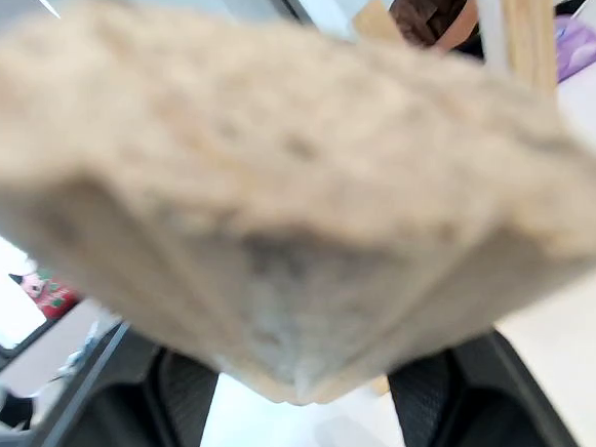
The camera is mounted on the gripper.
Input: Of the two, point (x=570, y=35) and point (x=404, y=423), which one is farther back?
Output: Point (x=570, y=35).
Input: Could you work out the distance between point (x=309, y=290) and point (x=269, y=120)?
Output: 1.0 inches.
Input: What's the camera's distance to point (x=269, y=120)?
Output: 1.8 inches.
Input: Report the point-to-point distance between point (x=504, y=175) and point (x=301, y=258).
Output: 1.2 inches.
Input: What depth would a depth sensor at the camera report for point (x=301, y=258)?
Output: 1.6 inches.
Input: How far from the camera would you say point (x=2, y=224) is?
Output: 1.5 inches.
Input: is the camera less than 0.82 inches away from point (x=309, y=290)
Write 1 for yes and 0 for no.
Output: 0
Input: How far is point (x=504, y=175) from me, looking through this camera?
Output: 1.7 inches.
